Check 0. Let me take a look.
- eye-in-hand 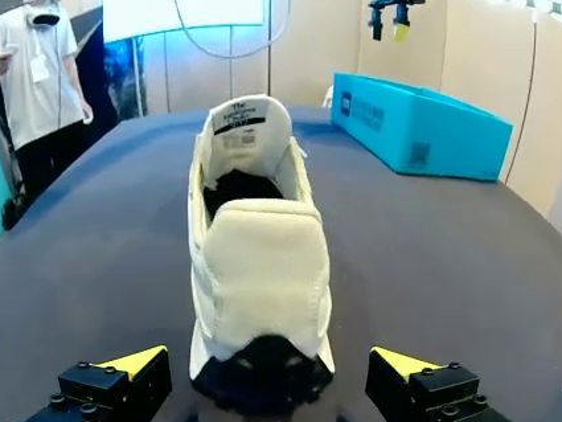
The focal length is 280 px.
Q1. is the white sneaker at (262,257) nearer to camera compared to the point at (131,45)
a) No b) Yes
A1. b

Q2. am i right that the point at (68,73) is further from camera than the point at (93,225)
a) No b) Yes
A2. b

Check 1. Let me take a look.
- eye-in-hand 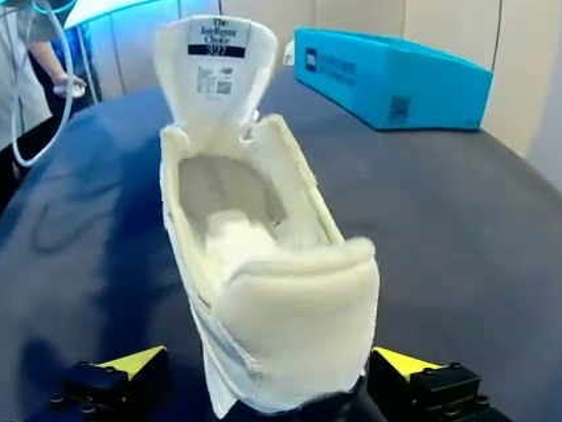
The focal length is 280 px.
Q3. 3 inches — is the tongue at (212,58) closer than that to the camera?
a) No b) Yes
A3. a

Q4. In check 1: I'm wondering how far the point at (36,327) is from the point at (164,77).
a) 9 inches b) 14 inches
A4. a

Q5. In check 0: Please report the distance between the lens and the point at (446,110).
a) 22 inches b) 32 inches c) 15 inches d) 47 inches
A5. c

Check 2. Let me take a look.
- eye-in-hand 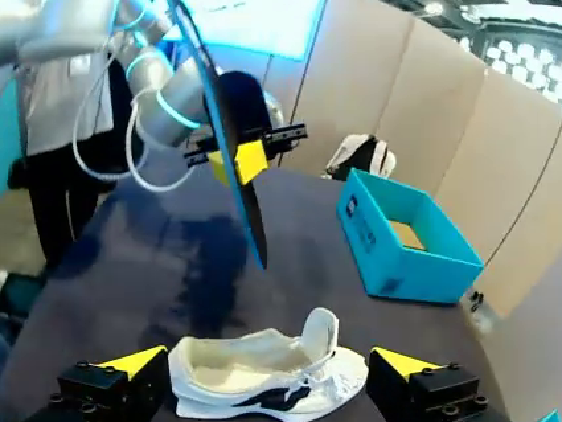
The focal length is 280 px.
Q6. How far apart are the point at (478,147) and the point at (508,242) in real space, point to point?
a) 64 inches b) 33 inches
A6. b

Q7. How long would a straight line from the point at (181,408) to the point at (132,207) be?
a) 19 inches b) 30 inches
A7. a

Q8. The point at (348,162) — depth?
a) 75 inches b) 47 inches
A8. a

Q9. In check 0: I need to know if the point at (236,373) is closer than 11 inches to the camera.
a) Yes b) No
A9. a

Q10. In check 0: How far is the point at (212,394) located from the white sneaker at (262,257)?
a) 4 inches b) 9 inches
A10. a

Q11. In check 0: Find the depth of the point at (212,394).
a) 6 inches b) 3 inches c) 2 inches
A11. a

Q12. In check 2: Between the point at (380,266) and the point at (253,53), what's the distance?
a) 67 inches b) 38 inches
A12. a

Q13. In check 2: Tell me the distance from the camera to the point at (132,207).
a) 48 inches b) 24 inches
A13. b

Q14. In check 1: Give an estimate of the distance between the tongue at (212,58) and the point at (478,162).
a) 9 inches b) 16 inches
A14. b

